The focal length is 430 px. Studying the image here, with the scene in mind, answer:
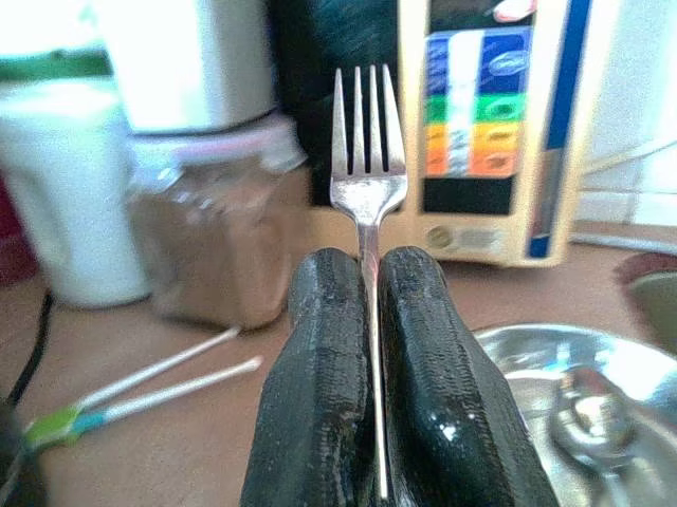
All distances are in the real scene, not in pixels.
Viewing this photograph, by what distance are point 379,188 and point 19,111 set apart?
301mm

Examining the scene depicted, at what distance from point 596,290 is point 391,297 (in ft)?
1.138

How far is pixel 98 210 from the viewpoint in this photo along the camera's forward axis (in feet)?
1.073

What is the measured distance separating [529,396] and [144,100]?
0.304 metres

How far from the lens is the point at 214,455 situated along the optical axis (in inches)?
9.16

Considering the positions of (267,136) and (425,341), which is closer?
(425,341)

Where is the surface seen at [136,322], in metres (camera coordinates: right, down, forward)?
(-0.164, 0.056, 0.349)

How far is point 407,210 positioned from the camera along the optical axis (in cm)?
35.6

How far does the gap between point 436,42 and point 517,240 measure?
0.544ft

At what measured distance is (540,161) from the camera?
0.313 meters

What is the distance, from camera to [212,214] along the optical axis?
0.279m

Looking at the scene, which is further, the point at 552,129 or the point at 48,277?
the point at 48,277

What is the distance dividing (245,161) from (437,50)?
6.11 inches

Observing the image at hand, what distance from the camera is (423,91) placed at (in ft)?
1.018

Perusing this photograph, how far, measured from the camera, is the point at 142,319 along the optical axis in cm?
35.2

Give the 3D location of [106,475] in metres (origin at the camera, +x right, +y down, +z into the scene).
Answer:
(-0.122, 0.118, 0.225)

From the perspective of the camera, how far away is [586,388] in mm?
235

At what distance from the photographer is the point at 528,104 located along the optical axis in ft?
0.975

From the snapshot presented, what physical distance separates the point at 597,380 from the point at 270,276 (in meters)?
0.218

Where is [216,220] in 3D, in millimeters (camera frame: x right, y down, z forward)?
(-79, -23, 279)

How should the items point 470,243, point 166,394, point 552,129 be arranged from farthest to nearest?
point 470,243 → point 552,129 → point 166,394

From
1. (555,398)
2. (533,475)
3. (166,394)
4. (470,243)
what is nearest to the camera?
(533,475)

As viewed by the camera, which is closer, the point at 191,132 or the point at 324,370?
the point at 324,370
